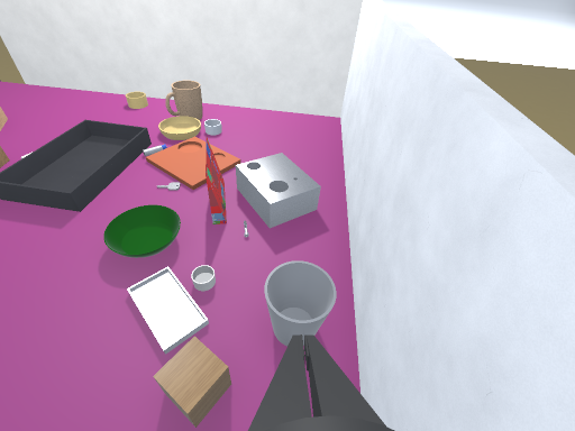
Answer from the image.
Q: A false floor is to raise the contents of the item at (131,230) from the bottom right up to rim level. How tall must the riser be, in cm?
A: 2.4 centimetres
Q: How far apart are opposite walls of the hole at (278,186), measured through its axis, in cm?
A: 3.4 centimetres
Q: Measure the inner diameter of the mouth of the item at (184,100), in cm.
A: 6.5 centimetres
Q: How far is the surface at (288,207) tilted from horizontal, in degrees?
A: 90°
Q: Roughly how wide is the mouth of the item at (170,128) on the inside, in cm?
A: 9.5 centimetres
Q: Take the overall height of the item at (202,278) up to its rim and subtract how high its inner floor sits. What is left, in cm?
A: 1.5 centimetres
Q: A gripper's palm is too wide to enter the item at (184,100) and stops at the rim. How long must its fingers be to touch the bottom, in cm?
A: 8.2 centimetres
